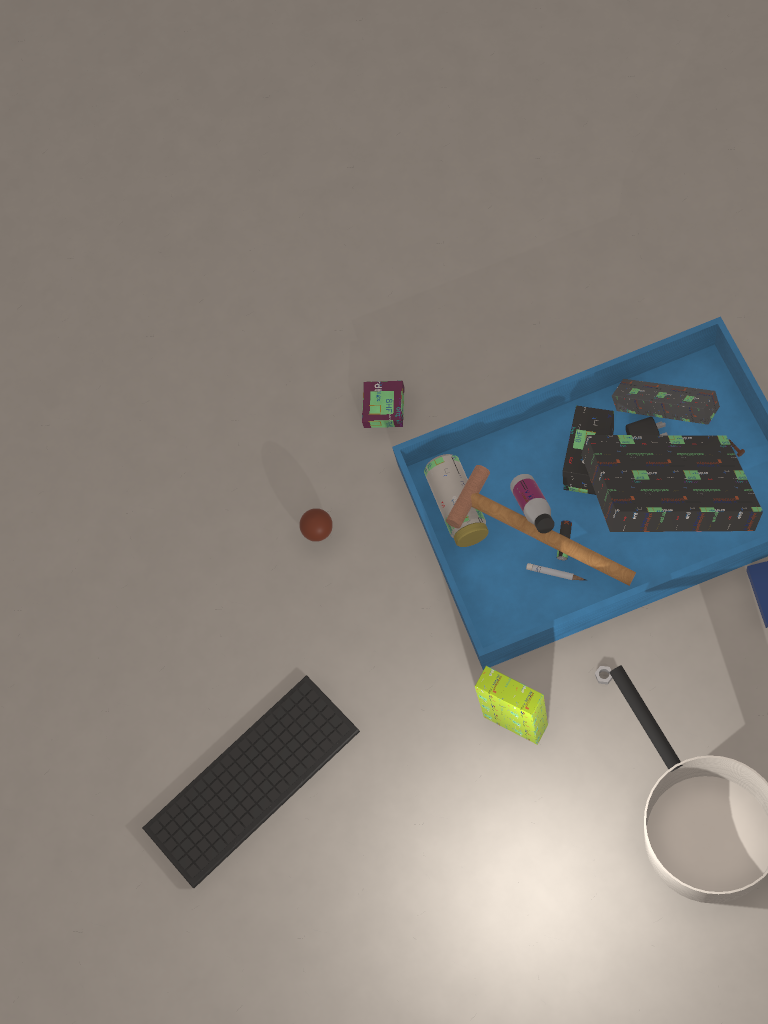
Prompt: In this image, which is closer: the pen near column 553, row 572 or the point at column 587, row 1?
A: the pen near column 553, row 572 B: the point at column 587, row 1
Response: A

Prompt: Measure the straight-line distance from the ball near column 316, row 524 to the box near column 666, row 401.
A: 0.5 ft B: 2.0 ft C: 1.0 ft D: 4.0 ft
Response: B

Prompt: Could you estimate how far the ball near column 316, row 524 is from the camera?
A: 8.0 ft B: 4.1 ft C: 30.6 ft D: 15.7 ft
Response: A

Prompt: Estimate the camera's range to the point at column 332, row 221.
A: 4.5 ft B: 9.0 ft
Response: B

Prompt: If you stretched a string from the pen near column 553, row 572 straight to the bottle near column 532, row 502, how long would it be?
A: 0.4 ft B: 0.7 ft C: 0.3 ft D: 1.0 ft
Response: A

